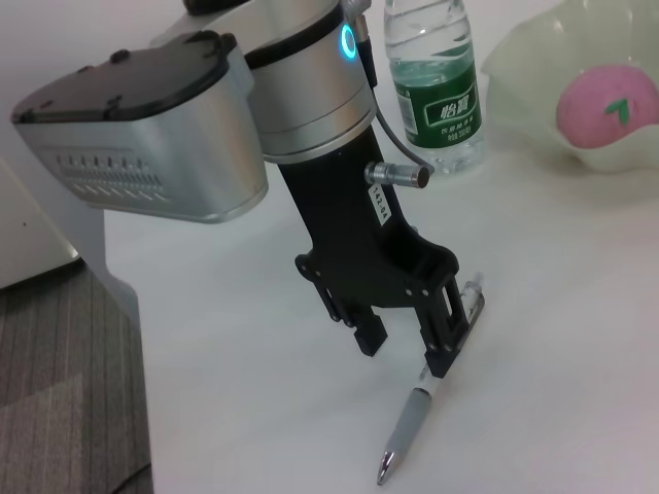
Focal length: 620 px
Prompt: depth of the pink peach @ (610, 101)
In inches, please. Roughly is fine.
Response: 16in

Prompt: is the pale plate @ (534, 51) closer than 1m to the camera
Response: yes

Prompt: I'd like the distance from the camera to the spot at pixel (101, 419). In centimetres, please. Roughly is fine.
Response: 140cm

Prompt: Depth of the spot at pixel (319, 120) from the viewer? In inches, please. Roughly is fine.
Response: 8in

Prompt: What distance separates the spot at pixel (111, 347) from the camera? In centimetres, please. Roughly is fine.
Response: 156cm

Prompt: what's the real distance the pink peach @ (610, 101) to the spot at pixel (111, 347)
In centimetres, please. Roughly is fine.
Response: 140cm

